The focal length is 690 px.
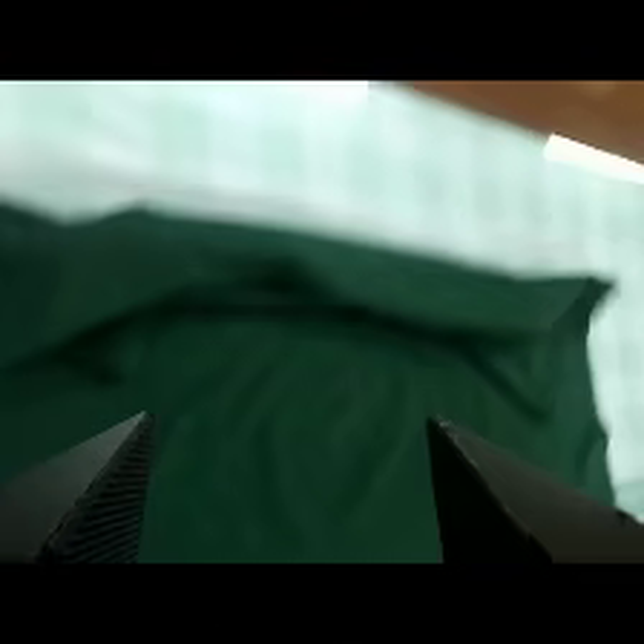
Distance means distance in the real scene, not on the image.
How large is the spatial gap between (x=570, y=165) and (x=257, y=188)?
0.406 meters

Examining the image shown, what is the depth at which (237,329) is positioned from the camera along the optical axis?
17.02 inches

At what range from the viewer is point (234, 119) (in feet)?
1.470

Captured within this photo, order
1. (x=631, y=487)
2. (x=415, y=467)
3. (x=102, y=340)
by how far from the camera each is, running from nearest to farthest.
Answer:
1. (x=102, y=340)
2. (x=415, y=467)
3. (x=631, y=487)

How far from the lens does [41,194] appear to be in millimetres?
364

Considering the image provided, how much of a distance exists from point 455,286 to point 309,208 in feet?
0.529

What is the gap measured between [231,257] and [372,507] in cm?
20.3

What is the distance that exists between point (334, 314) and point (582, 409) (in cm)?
33.1

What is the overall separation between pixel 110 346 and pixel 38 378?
1.67 inches

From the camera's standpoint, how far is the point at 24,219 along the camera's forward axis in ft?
1.171

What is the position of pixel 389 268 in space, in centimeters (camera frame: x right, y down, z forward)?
(6.8, -4.9, 52.5)

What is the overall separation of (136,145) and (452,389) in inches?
12.15

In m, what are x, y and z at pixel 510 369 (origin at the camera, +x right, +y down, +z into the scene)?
(0.185, 0.032, 0.607)

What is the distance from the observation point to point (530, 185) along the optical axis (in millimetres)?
659

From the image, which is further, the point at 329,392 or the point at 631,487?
the point at 631,487

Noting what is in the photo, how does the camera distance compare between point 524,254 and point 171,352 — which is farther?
point 524,254

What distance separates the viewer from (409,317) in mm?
533

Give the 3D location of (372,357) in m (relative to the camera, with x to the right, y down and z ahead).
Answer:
(0.052, 0.018, 0.503)

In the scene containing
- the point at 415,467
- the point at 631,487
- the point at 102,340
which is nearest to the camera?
the point at 102,340

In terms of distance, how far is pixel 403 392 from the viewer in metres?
0.520

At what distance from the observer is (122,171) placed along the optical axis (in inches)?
15.53

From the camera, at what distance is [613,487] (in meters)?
0.705
